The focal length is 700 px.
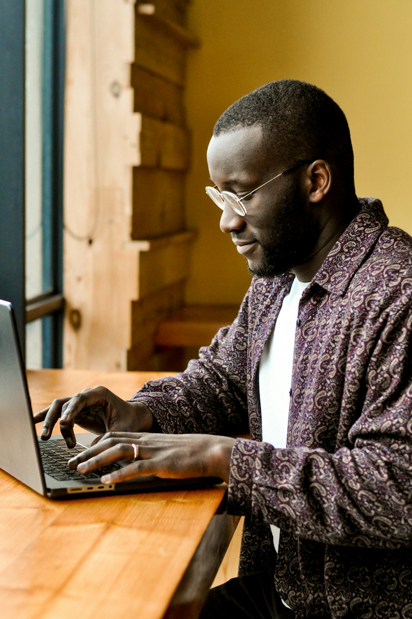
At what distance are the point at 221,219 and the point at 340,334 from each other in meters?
0.32

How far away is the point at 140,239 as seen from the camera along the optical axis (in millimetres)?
2721

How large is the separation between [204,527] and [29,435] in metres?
0.26

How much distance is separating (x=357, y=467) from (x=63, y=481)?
0.41m

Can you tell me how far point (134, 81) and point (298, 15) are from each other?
3.16ft

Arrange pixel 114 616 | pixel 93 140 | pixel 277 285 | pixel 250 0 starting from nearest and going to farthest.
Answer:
pixel 114 616
pixel 277 285
pixel 93 140
pixel 250 0

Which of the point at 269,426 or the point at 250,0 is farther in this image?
the point at 250,0

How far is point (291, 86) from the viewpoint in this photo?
123 centimetres

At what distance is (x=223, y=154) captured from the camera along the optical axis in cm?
120

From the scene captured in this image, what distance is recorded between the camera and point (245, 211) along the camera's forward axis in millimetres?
1209

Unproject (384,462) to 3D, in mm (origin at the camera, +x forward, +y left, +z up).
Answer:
(920, -235, -201)

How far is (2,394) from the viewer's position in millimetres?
1005

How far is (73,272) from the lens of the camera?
8.93 ft

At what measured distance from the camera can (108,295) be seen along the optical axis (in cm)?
268

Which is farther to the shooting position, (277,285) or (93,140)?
(93,140)

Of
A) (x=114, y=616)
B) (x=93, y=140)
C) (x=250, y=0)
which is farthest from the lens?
(x=250, y=0)

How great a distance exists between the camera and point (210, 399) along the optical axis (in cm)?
138

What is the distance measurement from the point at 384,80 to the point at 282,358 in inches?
85.7

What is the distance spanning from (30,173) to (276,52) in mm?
1283

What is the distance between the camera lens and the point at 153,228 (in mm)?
2863

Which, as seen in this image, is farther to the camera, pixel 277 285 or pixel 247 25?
pixel 247 25

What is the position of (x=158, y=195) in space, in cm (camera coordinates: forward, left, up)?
(289, 19, 47)

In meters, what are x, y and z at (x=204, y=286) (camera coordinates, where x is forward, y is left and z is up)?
(3.36, 0.00, 0.11)
